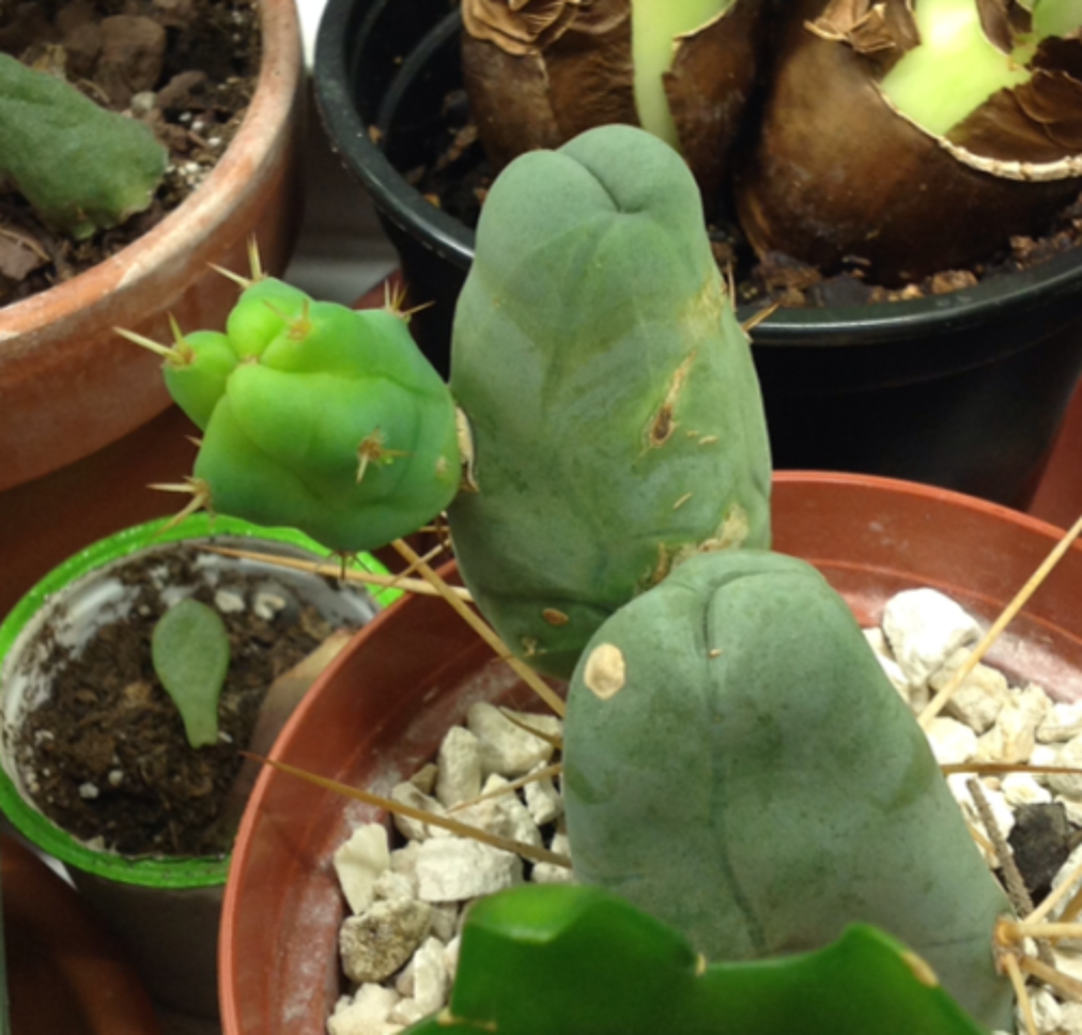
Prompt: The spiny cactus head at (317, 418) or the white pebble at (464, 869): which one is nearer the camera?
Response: the spiny cactus head

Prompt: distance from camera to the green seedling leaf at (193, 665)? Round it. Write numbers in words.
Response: forty centimetres

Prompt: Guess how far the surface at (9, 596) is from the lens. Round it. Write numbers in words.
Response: forty-two centimetres

